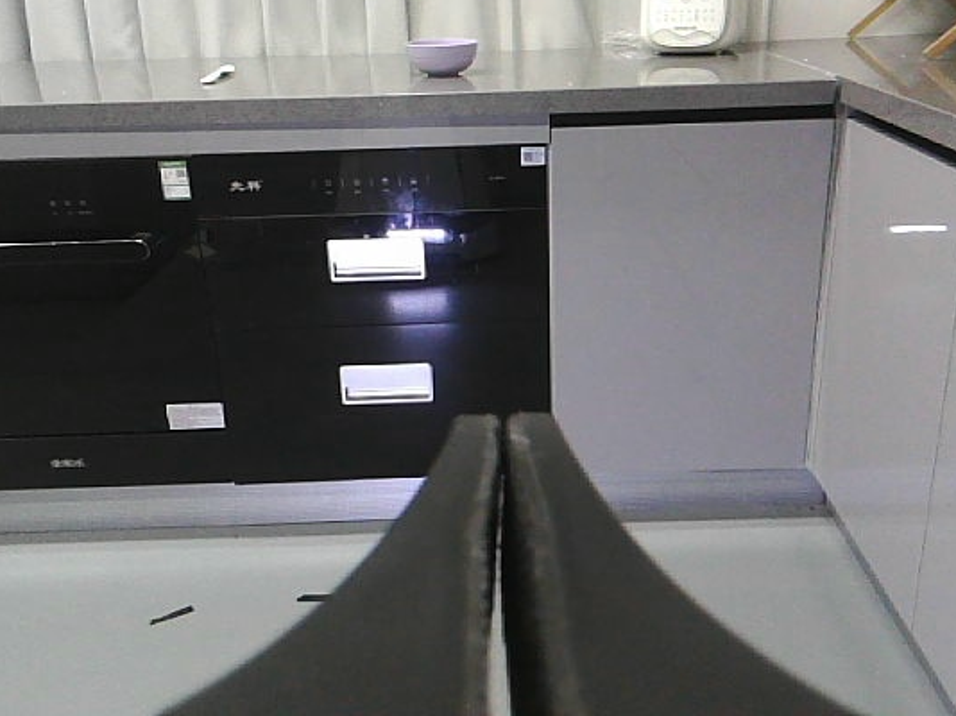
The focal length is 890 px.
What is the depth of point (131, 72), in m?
1.76
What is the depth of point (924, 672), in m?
1.29
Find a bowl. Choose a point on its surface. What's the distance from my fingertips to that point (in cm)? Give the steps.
Where the fingertips would meet: pixel (504, 480), depth ≈ 12.0 cm
Bowl: pixel (441, 58), depth ≈ 153.6 cm
Ahead = object depth − fingertip depth = 153.6 − 12.0 = 141.6 cm
Right of the fingertips ≈ -10.8 cm
Down from the fingertips ≈ -37.8 cm
Straight-line distance = √(ahead² + right² + down²) = √(141.6² + (-10.8)² + (-37.8)²) = 147.0 cm
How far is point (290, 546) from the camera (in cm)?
165.1
